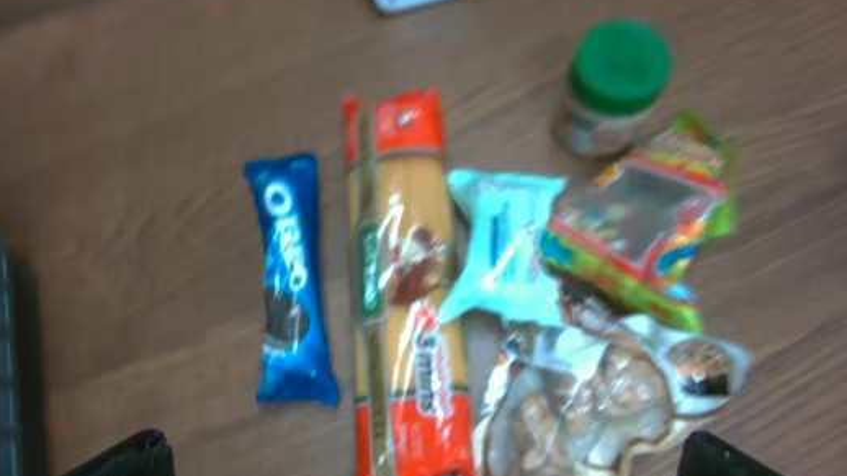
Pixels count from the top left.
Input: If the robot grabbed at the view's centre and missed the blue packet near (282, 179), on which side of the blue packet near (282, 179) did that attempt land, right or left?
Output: Right
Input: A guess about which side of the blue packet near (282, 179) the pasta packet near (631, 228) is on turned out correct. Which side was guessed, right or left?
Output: Right
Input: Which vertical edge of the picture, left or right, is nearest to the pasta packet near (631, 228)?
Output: Right
